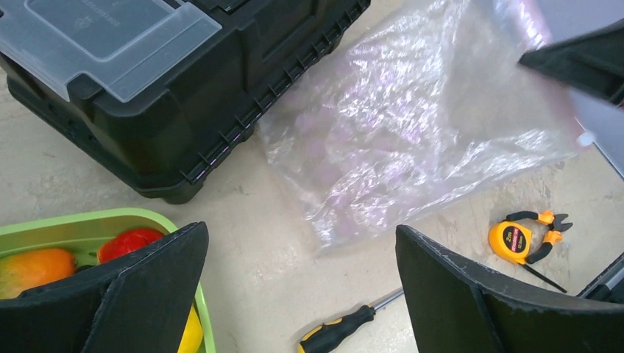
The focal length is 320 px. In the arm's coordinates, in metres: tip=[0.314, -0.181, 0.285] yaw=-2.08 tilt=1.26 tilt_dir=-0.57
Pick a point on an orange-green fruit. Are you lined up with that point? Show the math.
Orange-green fruit: pixel (31, 268)
Where the gripper would land if lowered straight down: (268, 284)
Error right in the image: about -0.231 m
Error up in the image: about 0.004 m
Image right, in the arm's axes = (cos(yaw), sin(yaw)) = (cos(-2.08), sin(-2.08)) = (-0.487, -0.873)
Image up, in the arm's axes = (-sin(yaw), cos(yaw)) = (0.873, -0.487)
Move = error right * image right + error up * image up = -0.231 * (-0.487, -0.873) + 0.004 * (0.873, -0.487) = (0.116, 0.200) m
Goal = tip + move = (0.314, -0.181) + (0.116, 0.200) = (0.430, 0.019) m
Distance to move = sqrt(0.116^2 + 0.200^2) = 0.231 m
Lined up (within 0.02 m)? 0.231 >= 0.02, so no
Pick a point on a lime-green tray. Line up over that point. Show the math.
Lime-green tray: pixel (76, 233)
Where the gripper would land if lowered straight down: (268, 284)
Error right in the image: about -0.203 m
Error up in the image: about 0.040 m
Image right, in the arm's axes = (cos(yaw), sin(yaw)) = (cos(-2.08), sin(-2.08)) = (-0.487, -0.873)
Image up, in the arm's axes = (-sin(yaw), cos(yaw)) = (0.873, -0.487)
Move = error right * image right + error up * image up = -0.203 * (-0.487, -0.873) + 0.040 * (0.873, -0.487) = (0.134, 0.158) m
Goal = tip + move = (0.314, -0.181) + (0.134, 0.158) = (0.448, -0.023) m
Distance to move = sqrt(0.134^2 + 0.158^2) = 0.207 m
Lined up already (within 0.02 m)? 0.207 >= 0.02, so no
